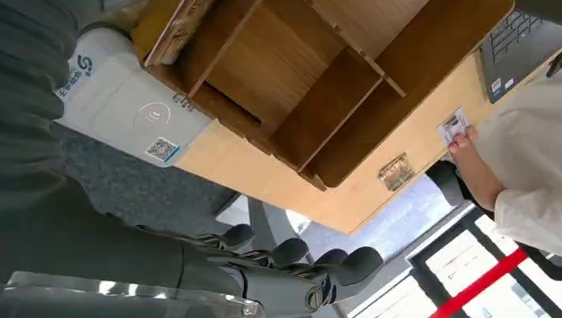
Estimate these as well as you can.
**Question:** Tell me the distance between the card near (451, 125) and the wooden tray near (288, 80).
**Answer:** Roughly 40.0 cm

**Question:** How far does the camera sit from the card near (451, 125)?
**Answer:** Roughly 57.1 cm

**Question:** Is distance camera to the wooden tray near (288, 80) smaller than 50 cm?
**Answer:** Yes

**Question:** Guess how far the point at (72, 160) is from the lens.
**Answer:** Roughly 117.1 cm

